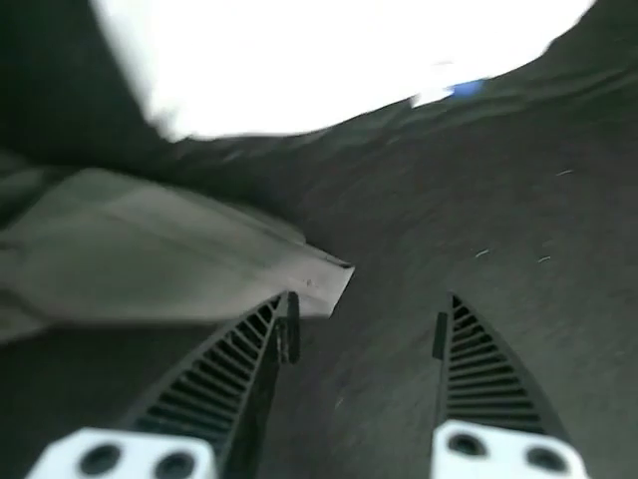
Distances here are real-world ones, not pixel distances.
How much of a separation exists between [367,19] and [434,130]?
0.230ft

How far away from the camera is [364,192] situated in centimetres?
20.4

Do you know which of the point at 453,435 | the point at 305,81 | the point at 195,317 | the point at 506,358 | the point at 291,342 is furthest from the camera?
the point at 195,317

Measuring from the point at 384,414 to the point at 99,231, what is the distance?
0.483 feet

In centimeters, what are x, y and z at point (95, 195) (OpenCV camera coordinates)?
(-9.1, -1.6, 18.9)

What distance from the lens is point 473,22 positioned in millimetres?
159

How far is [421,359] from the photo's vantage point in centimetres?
20.6

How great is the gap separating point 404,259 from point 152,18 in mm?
137

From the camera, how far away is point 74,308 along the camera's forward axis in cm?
18.9

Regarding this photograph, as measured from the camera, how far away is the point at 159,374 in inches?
7.62

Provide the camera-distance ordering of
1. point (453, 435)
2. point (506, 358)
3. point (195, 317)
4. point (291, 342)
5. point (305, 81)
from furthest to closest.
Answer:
point (195, 317)
point (305, 81)
point (291, 342)
point (506, 358)
point (453, 435)

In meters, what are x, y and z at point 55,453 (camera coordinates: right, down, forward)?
(-0.041, 0.035, 0.072)

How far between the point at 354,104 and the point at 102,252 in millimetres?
120

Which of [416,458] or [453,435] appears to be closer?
[453,435]

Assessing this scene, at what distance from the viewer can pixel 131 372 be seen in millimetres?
192

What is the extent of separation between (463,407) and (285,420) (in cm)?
12.9

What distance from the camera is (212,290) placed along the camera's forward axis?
0.643ft

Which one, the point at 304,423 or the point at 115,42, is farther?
the point at 304,423

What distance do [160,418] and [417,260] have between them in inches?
5.73

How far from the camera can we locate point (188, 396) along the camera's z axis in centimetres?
9.1

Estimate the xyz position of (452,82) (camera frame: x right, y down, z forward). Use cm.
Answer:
(5.1, -5.5, 16.7)

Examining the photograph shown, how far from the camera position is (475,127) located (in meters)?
0.21

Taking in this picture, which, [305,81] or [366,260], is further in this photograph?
[366,260]
